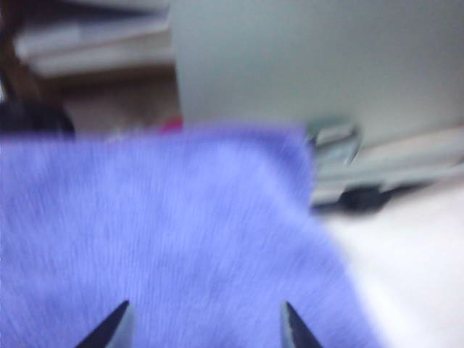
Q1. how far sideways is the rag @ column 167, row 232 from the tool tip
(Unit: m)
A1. left 0.019 m

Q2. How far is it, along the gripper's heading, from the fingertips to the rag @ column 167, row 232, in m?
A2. around 0.038 m

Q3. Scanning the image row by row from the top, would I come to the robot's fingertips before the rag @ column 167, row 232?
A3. no

